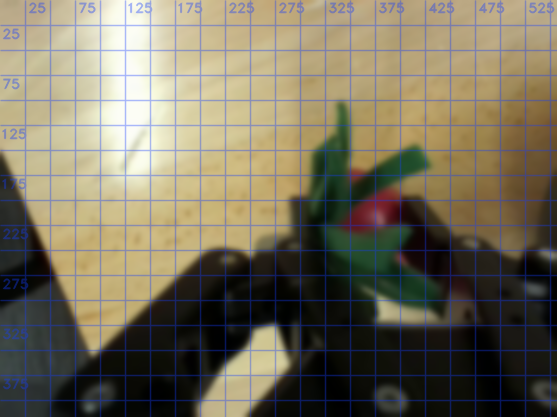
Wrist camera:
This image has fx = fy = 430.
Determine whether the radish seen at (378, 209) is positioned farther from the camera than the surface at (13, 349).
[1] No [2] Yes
[1] No
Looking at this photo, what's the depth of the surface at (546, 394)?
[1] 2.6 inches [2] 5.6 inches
[1] 2.6 inches
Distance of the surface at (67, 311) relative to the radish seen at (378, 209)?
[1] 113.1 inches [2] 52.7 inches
[2] 52.7 inches
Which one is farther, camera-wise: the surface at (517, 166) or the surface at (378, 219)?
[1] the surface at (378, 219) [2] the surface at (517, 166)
[2] the surface at (517, 166)
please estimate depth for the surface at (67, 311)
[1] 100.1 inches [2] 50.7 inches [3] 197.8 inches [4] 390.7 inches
[2] 50.7 inches
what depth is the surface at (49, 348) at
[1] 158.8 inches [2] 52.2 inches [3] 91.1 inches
[2] 52.2 inches
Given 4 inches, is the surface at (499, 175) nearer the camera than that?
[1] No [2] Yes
[1] No
